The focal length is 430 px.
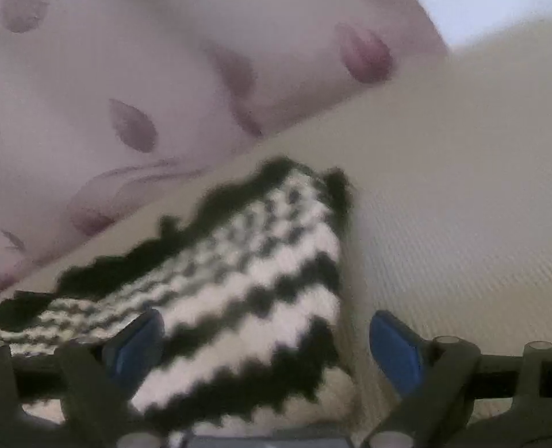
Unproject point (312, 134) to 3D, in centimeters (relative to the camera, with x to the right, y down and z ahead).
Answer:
(4.0, -9.9, 46.9)

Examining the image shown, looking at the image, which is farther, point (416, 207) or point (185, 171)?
point (185, 171)

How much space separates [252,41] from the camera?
1.454 feet

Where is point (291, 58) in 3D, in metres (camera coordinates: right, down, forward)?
(0.018, -0.187, 0.460)

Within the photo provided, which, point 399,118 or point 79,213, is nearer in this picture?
point 399,118

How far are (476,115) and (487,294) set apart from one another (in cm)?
19.8

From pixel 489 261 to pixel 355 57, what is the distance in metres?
0.341

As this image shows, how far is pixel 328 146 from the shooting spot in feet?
1.380

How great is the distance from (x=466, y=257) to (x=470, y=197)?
2.10 inches

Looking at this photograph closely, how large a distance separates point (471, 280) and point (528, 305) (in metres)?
0.035

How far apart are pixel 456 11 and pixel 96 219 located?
1.812 ft

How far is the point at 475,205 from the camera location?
24.1cm

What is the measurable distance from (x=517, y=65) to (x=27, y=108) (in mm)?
579

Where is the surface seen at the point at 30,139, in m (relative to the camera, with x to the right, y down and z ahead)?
(-0.329, -0.114, 0.503)

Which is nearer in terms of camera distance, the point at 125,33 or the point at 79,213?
the point at 125,33

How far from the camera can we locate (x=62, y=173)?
0.536 m

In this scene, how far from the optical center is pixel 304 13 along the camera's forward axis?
431mm

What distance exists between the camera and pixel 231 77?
1.583 feet

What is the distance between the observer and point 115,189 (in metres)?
0.559

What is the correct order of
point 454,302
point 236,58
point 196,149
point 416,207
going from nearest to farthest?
point 454,302 < point 416,207 < point 236,58 < point 196,149

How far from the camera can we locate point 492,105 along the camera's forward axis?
322 mm

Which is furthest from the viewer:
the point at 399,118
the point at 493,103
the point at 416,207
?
the point at 399,118

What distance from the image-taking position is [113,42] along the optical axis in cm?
46.0
